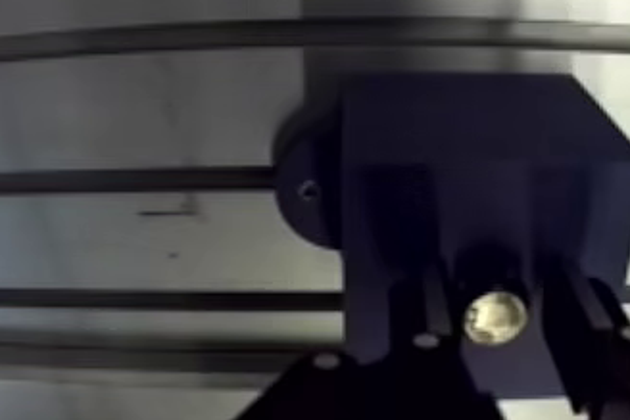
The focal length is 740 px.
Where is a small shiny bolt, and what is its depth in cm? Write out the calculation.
Location: (496, 315)
Edge pixels: (465, 318), (527, 318)
Size in the image = 527 - 465 = 62 px
True size ≈ 1.6 cm
Distance = focal length × true size / size in the image = 740 × 1.6 / 62 = 19.1 cm
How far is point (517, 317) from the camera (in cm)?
17.7
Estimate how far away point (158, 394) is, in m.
0.275
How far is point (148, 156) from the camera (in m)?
0.240
